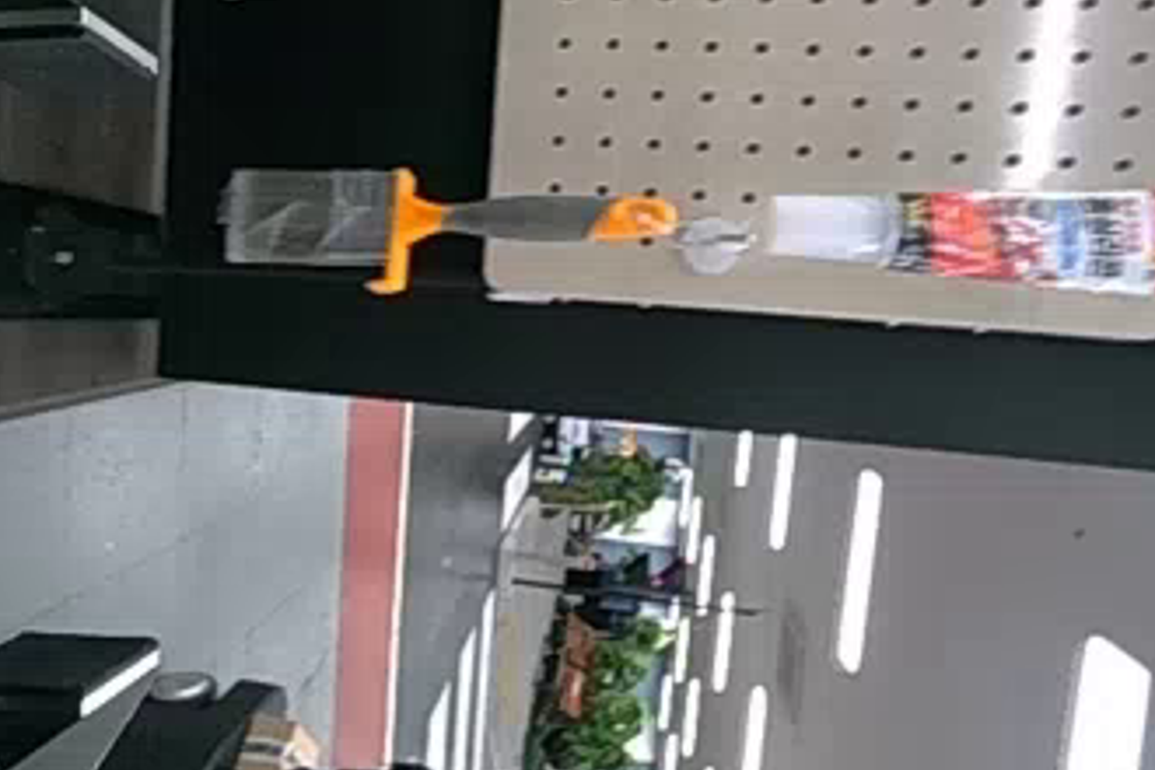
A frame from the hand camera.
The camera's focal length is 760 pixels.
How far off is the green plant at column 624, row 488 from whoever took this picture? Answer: roughly 524.8 cm
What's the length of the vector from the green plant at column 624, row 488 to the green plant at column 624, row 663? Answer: roughly 112.9 cm
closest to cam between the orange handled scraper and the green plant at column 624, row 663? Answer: the orange handled scraper
